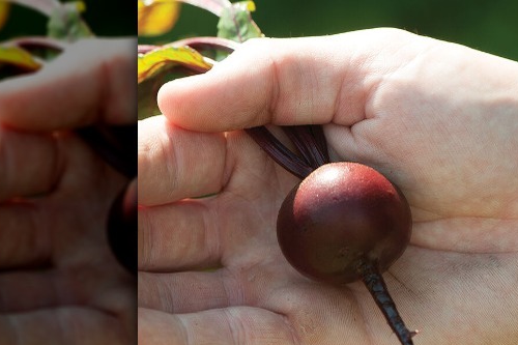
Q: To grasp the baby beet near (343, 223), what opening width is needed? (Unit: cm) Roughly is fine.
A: The baby beet near (343, 223): about 4 cm.
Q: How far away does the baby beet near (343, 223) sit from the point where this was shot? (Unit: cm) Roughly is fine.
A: The camera is 31 cm from the baby beet near (343, 223).
